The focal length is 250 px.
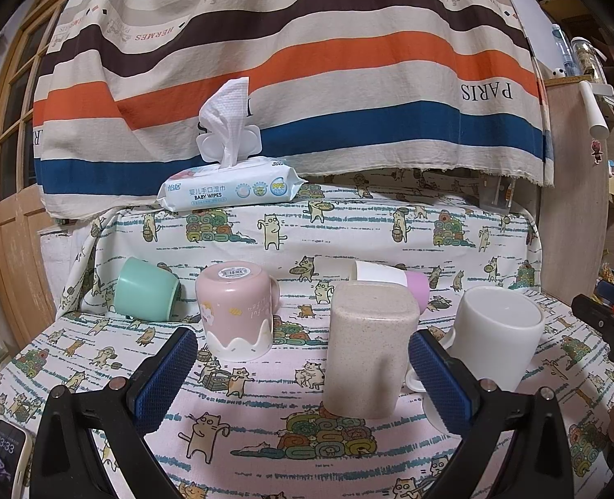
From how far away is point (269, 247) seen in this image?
360 millimetres

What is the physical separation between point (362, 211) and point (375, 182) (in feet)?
0.60

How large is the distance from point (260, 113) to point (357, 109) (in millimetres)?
165

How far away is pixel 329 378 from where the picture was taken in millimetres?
179

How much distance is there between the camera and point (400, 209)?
0.38m

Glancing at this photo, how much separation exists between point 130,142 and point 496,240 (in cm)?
71.1

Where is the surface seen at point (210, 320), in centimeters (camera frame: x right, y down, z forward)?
(-9.8, 7.2, 23.7)

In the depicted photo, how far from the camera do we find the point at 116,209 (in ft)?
1.09

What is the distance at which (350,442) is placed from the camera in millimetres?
152

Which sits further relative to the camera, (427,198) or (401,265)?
(427,198)

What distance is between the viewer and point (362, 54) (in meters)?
0.33

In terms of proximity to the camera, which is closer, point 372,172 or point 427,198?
point 427,198

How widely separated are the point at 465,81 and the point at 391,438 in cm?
58.7

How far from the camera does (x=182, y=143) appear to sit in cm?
37.8

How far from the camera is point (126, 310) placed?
0.29m

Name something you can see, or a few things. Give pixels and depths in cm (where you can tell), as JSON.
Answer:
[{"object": "striped curtain", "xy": [302, 86], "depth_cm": 36.2}, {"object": "phone", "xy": [2, 450]}, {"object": "white mug", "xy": [496, 335], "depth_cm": 11.6}, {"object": "mint cup", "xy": [145, 289], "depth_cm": 30.5}, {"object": "beige speckled cup", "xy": [369, 347], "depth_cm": 15.9}, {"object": "pink cup", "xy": [234, 308], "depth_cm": 23.4}]

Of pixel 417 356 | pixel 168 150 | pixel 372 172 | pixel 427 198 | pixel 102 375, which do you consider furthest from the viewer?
pixel 372 172

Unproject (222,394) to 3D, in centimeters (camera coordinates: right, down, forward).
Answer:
(-8.0, 13.7, 20.1)
